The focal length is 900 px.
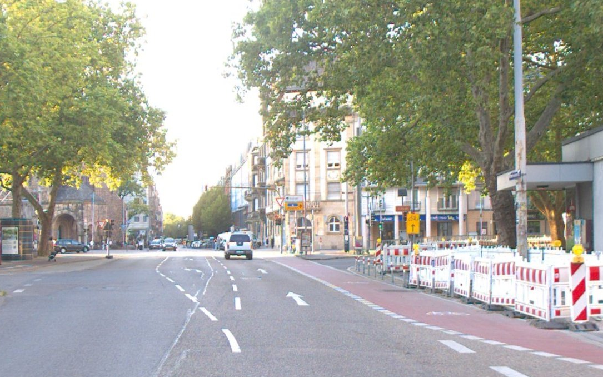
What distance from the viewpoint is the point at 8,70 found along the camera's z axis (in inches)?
2049

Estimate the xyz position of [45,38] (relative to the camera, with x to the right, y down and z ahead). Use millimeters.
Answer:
(-16071, -8953, 56248)

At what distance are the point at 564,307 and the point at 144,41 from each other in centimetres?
5389

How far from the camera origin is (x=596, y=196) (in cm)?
2706

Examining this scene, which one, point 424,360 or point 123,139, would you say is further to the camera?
point 123,139

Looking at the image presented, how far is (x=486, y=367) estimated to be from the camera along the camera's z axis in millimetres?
11189

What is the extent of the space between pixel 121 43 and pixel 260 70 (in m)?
31.7

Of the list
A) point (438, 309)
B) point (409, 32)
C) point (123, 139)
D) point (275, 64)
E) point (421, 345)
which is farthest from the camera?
point (123, 139)

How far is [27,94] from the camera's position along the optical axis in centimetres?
4608

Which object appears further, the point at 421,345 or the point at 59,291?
the point at 59,291

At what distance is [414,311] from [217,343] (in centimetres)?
732

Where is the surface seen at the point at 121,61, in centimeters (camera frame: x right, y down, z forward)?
(-1295, -873, 6474)

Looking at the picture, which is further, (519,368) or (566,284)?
(566,284)

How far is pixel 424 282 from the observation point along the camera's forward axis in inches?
1091

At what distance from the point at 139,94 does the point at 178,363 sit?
2161 inches

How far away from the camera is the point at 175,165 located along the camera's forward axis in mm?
77931

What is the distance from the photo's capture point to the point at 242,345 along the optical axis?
13135mm

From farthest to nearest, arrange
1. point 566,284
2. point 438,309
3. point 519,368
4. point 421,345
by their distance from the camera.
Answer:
point 438,309 > point 566,284 > point 421,345 > point 519,368

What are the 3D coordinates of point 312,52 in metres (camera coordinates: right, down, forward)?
(0.39, -5.01, 35.03)

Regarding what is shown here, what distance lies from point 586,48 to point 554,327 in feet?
46.9

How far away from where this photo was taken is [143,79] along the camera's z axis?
76.8m

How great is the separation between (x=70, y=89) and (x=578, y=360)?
178ft

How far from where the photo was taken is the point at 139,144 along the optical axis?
6307cm
